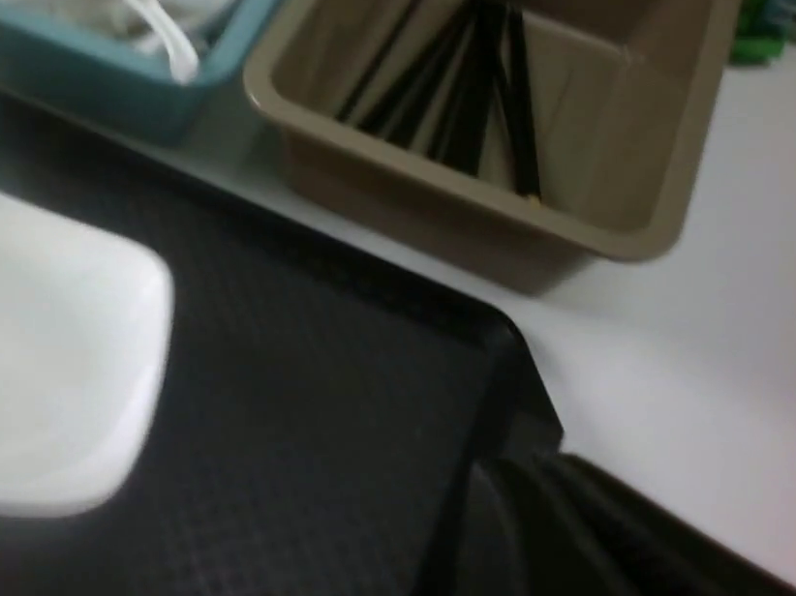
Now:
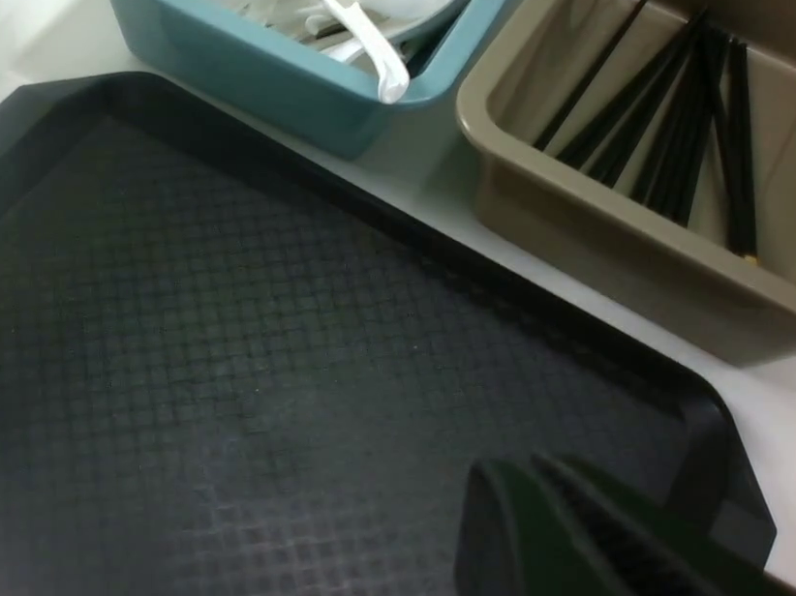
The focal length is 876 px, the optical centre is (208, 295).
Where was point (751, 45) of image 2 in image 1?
[526, 13]
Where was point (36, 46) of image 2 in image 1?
out of view
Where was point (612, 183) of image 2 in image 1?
[407, 144]
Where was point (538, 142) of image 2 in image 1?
[341, 114]
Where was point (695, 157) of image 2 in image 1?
[481, 115]
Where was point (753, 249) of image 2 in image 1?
[537, 190]
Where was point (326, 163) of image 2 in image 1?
[149, 152]
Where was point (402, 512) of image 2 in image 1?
[236, 460]
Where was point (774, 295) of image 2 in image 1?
[532, 223]
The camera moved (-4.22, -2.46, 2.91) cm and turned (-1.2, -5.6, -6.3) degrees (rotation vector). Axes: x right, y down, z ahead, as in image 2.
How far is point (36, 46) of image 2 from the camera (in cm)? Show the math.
Same point in image 1: out of view, so can't triangulate
Depth by eye ≈ 55.6 cm
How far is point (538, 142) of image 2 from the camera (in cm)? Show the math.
Same point in image 1: (341, 114)
Lens distortion: small
Without the rotation = (341, 114) rotated by (1.2, 5.6, 6.3) degrees = (452, 112)
Shift in x = 452 - 538 = -86 px
Pixels from centre = 452 - 208 = 244 px
Depth = (focal length × move right - pixels from centre × move ahead) / shift = (876 × (-4.22) - 244 × 2.91) / (-86) = (-3696.72 - 710.04) / (-86) = -4406.76 / (-86) = 51.2 cm
